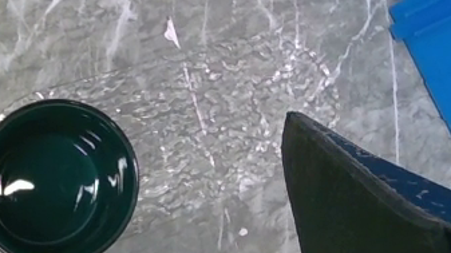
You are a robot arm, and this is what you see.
**Question:** Would you need to slide right to line up with the dark green mug at [56, 182]? Write 1 for yes and 0 for no.
**Answer:** 0

**Question:** How far is the dark green mug at [56, 182] beyond where the jaws currently end, along the gripper axis?
**Answer:** 7.9 centimetres or so.

